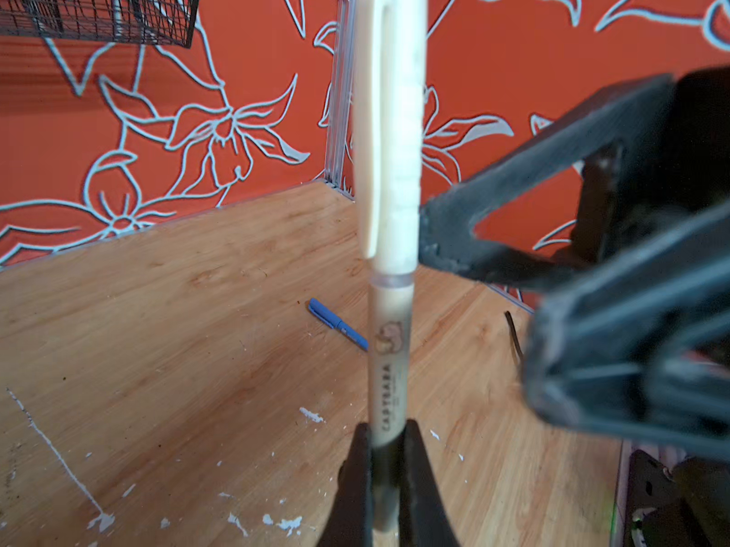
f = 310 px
Prompt: Where in the image can you see the tan pen? Don't guess: give "N/A" if it isn't shown.
Response: [388, 359]

Prompt: Quick sanity check: the blue pen more than 79 centimeters out from the camera? Yes or no? Don't guess: give "N/A" if it isn't shown.
Response: No

